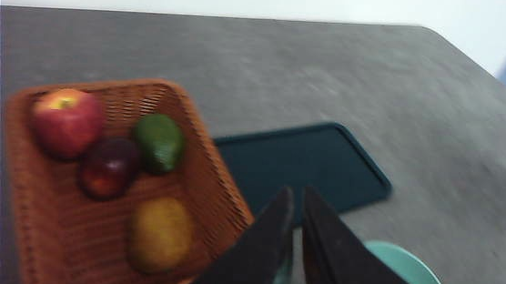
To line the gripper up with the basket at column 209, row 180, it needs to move 9.9 centimeters to the left.
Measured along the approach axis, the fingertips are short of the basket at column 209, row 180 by 29.3 centimeters.
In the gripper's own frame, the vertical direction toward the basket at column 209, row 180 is down.
